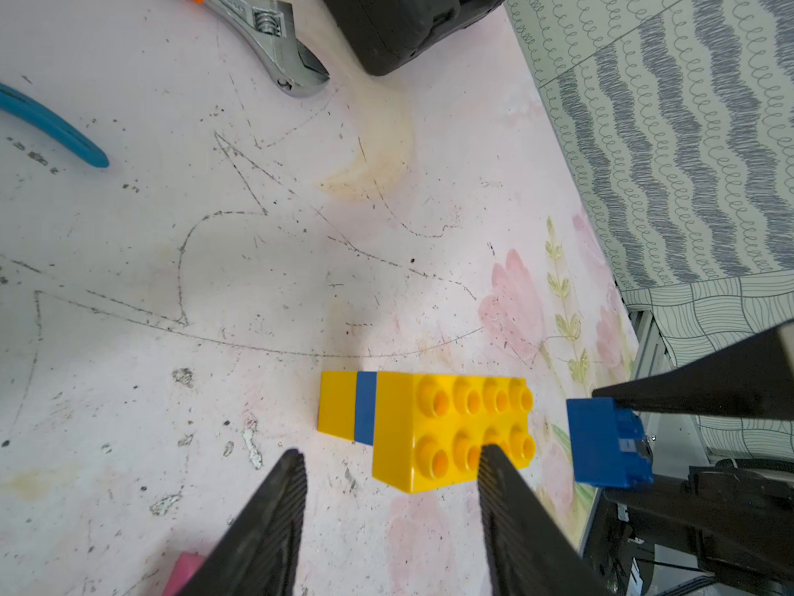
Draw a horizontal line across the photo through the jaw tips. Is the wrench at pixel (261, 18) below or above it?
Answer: Above.
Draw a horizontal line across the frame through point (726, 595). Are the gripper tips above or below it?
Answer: Above.
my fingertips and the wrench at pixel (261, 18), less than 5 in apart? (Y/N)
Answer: N.
